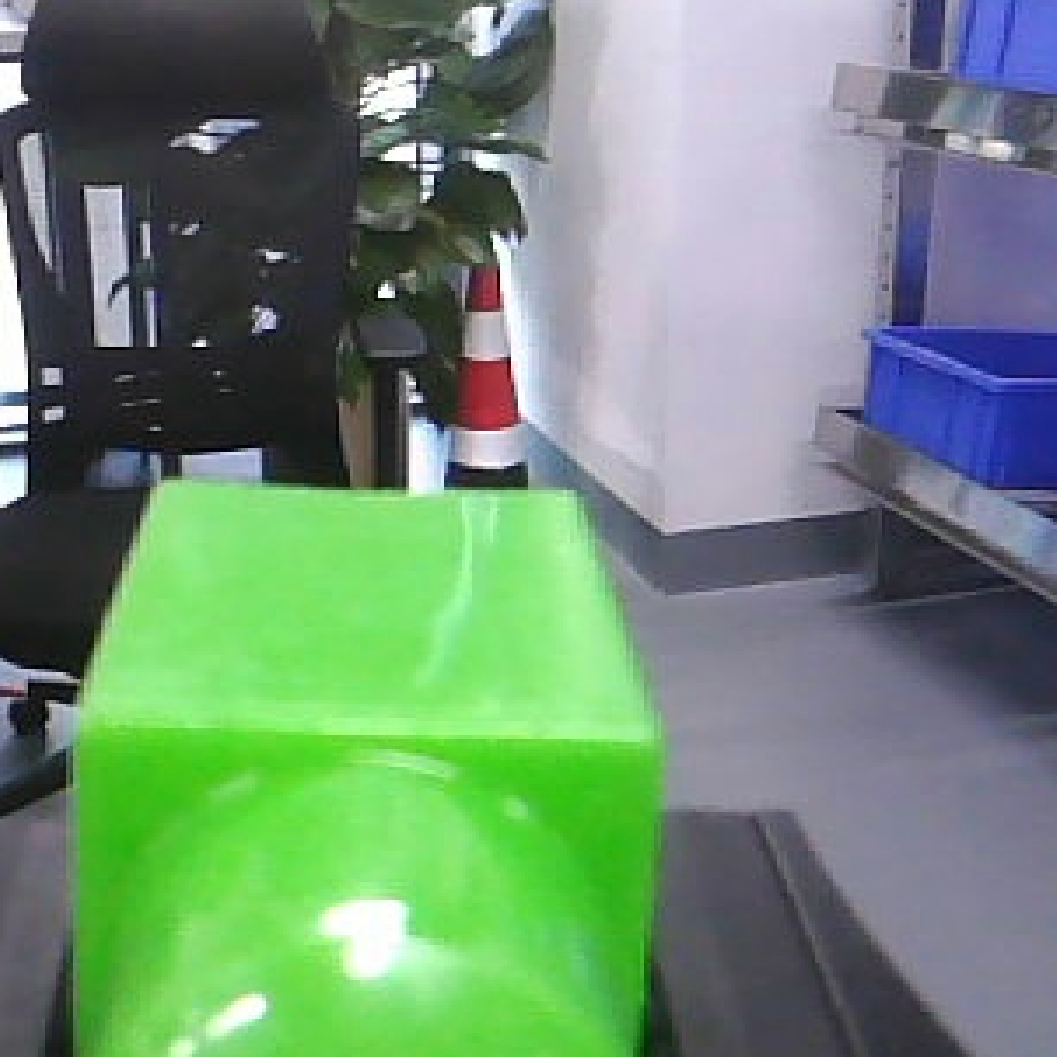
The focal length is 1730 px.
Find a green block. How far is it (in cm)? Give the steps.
Pixel: (369, 691)
Edges: (74, 917), (651, 922)
Apparent size = √((651 − 74)² + (922 − 917)²) = 577 px
Actual size ≈ 3.0 cm
Distance from the camera = focal length × actual size ÷ apparent size = 1730 × 3.0 ÷ 577 = 9.0 cm
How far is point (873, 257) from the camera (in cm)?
268.1
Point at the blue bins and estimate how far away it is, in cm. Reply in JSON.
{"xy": [1009, 407], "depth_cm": 226.5}
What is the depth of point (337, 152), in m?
2.246
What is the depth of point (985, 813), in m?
2.181
